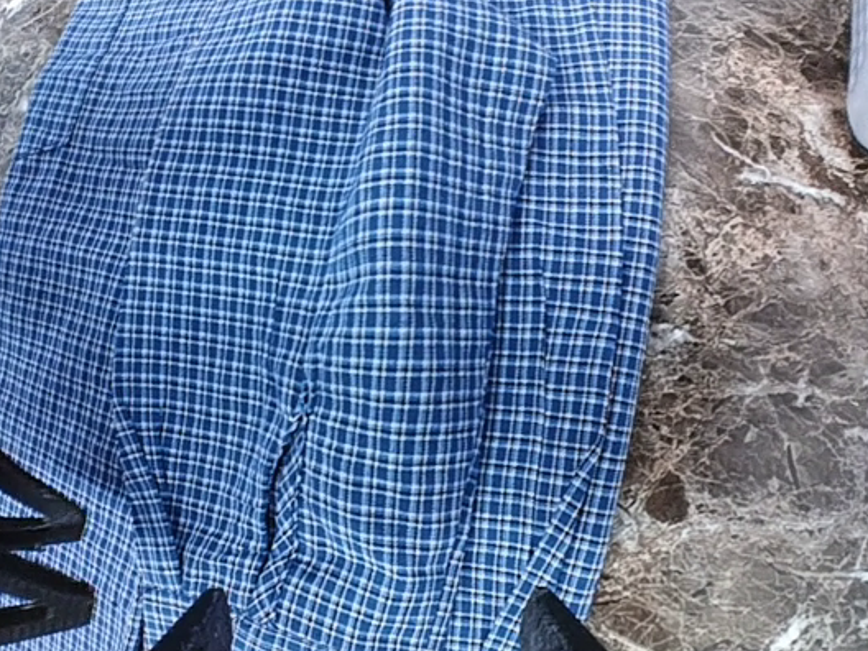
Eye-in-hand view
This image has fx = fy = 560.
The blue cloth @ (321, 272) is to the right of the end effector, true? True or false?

False

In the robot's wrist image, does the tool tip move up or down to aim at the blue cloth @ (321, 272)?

Up

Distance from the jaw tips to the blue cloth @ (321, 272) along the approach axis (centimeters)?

11.4 cm

